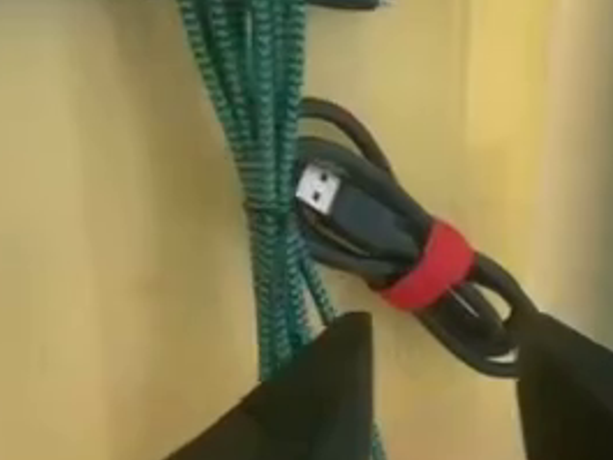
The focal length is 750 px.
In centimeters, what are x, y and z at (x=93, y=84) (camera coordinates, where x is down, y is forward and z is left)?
(-3.4, 18.0, 4.9)

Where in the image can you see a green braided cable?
(239, 137)

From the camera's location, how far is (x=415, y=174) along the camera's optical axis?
0.247 metres

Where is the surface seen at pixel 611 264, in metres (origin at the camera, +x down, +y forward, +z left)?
(0.012, 0.258, -0.108)

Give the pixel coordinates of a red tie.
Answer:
[419, 280]

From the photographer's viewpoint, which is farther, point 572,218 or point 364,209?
point 572,218

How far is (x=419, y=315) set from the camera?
0.768ft

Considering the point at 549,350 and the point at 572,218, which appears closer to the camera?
the point at 549,350

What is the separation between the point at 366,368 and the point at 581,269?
202mm

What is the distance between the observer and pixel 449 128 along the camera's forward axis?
0.251 meters

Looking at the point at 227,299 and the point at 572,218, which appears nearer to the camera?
the point at 227,299

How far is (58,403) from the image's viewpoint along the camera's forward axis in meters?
0.194

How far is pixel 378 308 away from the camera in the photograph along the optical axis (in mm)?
250

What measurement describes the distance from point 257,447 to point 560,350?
4.2cm

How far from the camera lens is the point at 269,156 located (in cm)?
14.9

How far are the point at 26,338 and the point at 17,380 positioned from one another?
0.034 ft

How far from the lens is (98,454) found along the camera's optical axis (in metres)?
0.204

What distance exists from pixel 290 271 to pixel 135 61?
2.79 inches

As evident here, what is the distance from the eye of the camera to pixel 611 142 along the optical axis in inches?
9.86
